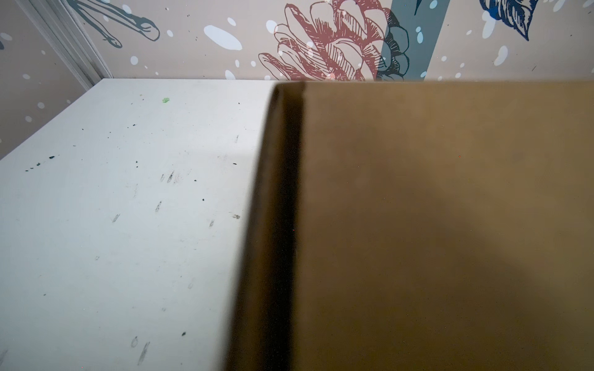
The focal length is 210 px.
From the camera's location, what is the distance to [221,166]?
0.25 m

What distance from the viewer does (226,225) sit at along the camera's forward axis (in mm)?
202

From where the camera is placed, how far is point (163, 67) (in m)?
0.41

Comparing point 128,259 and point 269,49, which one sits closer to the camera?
point 128,259

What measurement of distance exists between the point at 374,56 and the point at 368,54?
0.01m

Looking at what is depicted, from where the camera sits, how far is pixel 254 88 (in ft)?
1.16

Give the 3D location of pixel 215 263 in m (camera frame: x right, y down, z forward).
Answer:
(-0.069, 0.067, 0.180)

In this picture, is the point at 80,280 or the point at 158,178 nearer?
the point at 80,280

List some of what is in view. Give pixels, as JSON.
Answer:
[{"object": "cardboard", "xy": [434, 224]}]

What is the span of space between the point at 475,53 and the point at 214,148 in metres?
0.45

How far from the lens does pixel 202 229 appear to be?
200 mm

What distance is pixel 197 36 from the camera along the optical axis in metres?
0.37

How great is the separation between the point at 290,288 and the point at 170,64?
0.45 meters

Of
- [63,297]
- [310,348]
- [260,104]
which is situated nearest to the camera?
[310,348]

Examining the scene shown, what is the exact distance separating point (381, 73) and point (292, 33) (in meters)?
0.17

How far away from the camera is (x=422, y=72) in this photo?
0.38 metres

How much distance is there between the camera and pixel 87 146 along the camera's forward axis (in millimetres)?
279

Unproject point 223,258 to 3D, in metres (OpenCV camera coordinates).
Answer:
(-0.063, 0.064, 0.183)
